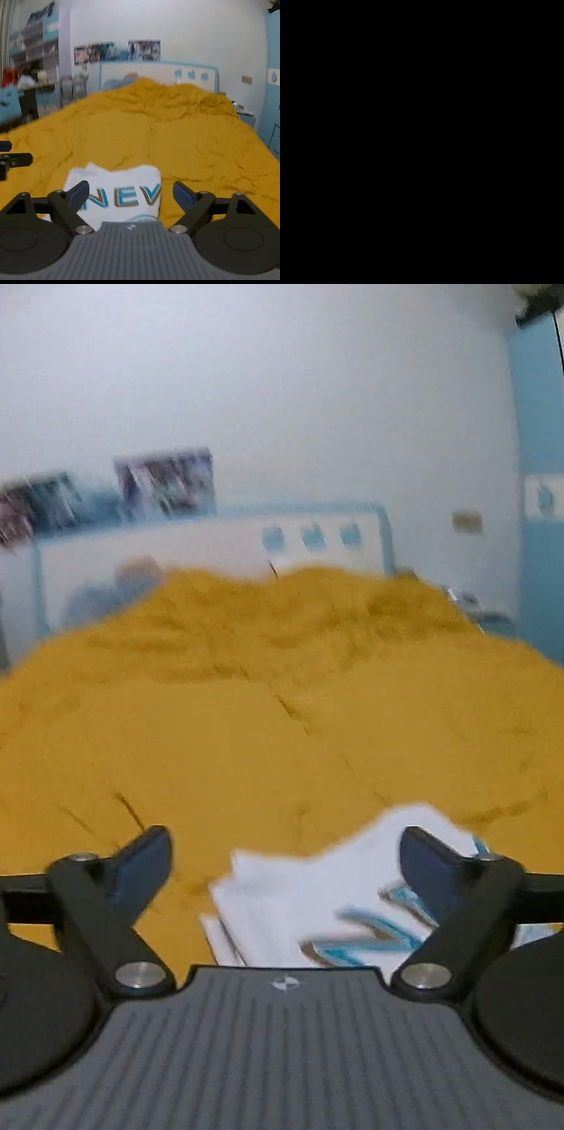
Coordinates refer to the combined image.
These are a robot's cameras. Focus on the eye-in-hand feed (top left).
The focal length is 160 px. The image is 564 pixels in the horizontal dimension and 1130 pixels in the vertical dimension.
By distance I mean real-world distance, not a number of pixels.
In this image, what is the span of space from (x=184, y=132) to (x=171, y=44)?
154.3 centimetres

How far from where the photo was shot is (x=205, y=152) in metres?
0.64

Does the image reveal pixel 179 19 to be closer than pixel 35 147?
No

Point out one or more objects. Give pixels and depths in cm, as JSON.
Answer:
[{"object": "folded white T-shirt", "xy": [116, 183], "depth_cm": 46.7}, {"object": "mustard bedspread", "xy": [177, 140], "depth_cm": 76.4}]

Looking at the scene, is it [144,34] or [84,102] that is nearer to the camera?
[84,102]

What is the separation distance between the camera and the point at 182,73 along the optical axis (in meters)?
1.90

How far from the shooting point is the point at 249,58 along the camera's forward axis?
163.1 cm

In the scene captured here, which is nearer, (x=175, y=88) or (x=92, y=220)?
(x=92, y=220)

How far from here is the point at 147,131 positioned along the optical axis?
0.88 m

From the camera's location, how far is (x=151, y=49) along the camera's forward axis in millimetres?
1885

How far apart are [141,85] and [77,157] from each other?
125.8cm

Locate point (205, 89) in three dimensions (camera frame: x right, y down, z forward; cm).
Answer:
(85.7, -65.9, 189.5)

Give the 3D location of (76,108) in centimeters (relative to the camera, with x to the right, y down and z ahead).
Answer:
(-50.2, -24.9, 119.5)

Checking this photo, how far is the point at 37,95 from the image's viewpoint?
1.99 meters

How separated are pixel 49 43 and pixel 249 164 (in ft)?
8.80

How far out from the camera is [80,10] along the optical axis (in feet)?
5.67

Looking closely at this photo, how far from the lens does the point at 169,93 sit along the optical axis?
155.6 cm

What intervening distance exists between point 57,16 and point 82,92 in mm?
1288
